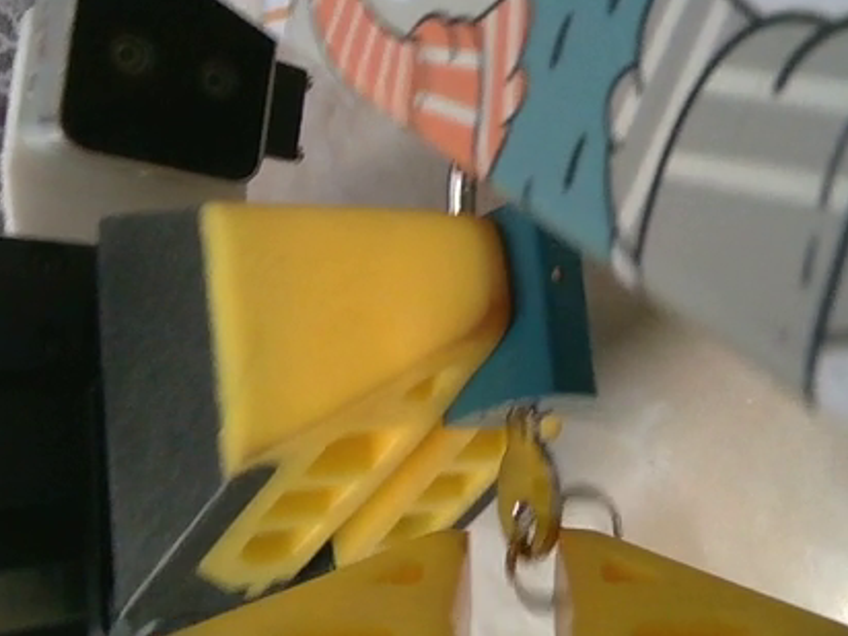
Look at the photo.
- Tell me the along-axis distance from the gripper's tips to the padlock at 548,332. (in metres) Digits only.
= 0.017
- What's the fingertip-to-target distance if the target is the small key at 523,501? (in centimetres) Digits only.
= 0.9
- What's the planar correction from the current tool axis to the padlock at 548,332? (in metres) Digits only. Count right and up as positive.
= (0.005, 0.022)
